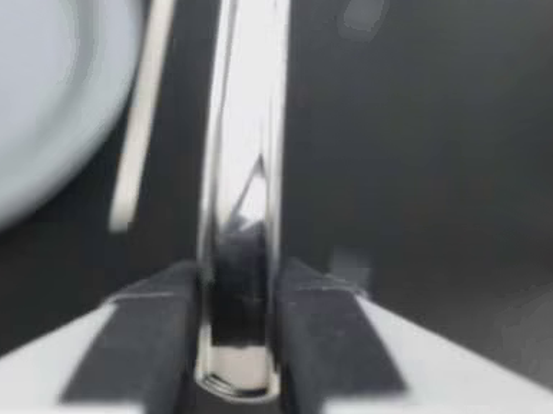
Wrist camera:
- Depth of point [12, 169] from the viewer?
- 37.6 cm
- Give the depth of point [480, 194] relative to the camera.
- 46.0 cm
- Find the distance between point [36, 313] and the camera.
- 36.6 cm
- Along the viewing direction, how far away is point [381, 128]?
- 46.1 cm
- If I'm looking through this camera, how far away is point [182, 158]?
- 42.1 cm
